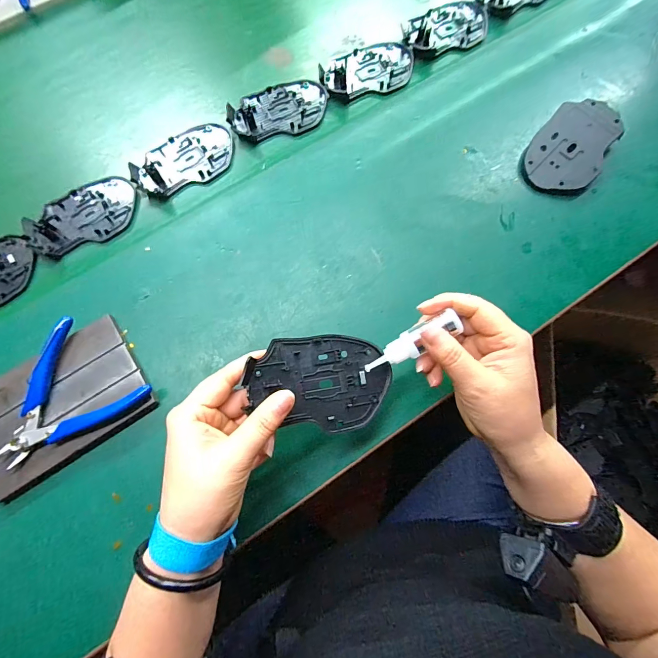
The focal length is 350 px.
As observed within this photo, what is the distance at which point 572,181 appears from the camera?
363 mm

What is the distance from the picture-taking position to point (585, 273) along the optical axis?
1.136 ft

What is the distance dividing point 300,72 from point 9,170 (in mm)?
352

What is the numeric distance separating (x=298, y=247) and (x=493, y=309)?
19.4cm

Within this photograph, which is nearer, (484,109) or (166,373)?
(166,373)

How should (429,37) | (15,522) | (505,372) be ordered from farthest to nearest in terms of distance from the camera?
(429,37), (15,522), (505,372)

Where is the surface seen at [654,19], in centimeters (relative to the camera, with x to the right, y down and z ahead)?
(38.8, -36.9, 42.1)

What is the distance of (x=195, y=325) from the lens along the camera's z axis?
339 millimetres

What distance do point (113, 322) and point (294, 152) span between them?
26.0cm

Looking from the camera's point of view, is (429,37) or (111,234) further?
(429,37)

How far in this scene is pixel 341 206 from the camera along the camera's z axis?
14.61 inches

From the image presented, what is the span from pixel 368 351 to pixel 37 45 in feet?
1.910

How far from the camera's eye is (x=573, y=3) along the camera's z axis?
44.2cm

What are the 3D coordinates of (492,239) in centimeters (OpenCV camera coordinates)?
(16.8, -9.2, 36.2)

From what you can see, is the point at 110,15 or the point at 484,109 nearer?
the point at 484,109

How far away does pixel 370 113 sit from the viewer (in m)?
0.406

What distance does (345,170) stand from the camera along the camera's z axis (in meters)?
0.385

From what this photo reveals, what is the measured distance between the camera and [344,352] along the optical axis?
287mm

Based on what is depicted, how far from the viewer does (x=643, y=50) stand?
0.409 m

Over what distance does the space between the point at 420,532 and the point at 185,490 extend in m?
0.339

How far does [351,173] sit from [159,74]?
0.279m

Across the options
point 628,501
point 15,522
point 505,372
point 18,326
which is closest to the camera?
point 505,372

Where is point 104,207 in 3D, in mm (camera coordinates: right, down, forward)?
(-243, -131, 381)
